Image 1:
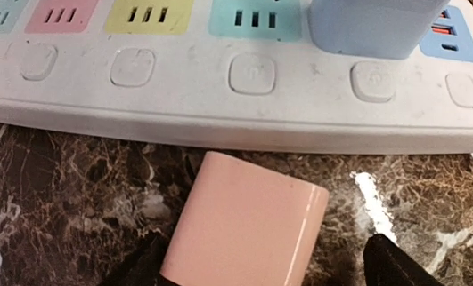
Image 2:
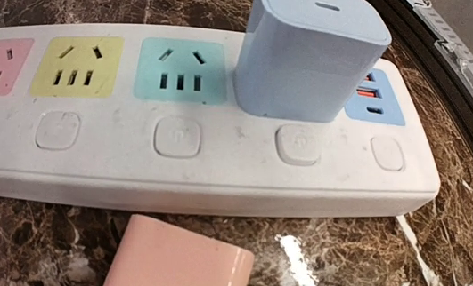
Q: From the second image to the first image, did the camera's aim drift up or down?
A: down
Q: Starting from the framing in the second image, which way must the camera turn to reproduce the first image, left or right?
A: left
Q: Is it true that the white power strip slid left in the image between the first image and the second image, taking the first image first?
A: yes
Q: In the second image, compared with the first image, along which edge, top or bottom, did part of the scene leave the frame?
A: bottom
